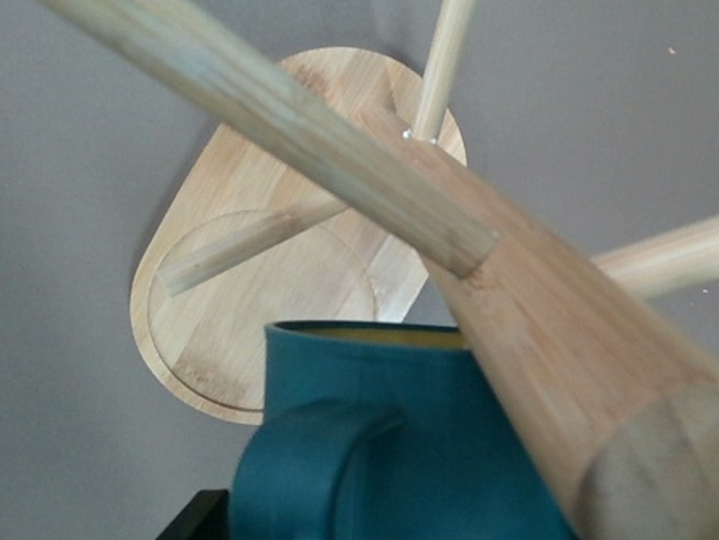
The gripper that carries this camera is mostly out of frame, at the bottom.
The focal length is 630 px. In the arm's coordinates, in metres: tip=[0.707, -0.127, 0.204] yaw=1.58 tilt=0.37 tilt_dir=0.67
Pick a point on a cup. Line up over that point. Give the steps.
Cup: pixel (393, 514)
Spot straight below the gripper: (342, 280)
Offset right in the image ≈ -0.008 m, ignoring height (the point only appears right of the landing spot because of the viewpoint)
Offset up in the image ≈ 0.041 m, ignoring height (the point only appears below the landing spot because of the viewpoint)
Image right, in the arm's axes = (cos(yaw), sin(yaw)) = (cos(1.58), sin(1.58)) = (-0.009, 1.000)
Image up, in the arm's axes = (-sin(yaw), cos(yaw)) = (-1.000, -0.009)
Move = offset right · image right + offset up · image up = -0.008 · (-0.009, 1.000) + 0.041 · (-1.000, -0.009) = (-0.041, -0.008) m
New position = tip + move = (0.707, -0.127) + (-0.041, -0.008) = (0.666, -0.135) m
Distance to move = √((-0.041)² + (-0.008)²) = 0.042 m
Already lined up (within 0.02 m)? 0.042 ≥ 0.02, so no
